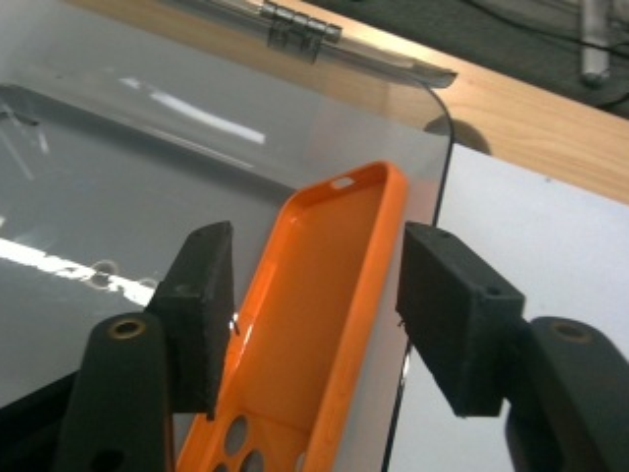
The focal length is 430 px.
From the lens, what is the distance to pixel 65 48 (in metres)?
0.240

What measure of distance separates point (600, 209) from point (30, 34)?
1.207 feet

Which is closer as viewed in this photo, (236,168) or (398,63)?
(398,63)

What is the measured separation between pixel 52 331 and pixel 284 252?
113 millimetres

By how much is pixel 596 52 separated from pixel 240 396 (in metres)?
1.642

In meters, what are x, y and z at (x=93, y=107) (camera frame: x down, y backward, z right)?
(-0.073, -0.229, -0.124)

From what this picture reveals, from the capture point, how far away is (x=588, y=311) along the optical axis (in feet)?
0.837

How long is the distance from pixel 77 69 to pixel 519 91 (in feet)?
1.033

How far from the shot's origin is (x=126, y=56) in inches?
9.74

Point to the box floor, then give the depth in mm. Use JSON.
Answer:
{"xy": [59, 260], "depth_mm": 195}

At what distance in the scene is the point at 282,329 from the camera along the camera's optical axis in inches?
7.28

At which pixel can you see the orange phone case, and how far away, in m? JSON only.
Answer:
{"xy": [305, 325], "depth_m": 0.175}

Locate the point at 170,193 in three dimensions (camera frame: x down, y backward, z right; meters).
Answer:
(-0.022, -0.221, -0.077)

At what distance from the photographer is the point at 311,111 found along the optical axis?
0.262 m

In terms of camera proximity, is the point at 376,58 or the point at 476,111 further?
the point at 476,111

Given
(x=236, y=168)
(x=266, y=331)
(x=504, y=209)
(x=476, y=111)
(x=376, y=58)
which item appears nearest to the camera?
(x=376, y=58)

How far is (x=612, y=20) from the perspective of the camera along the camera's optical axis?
1.512 meters

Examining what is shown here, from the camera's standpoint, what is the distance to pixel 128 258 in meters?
0.204

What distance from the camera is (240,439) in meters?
0.170
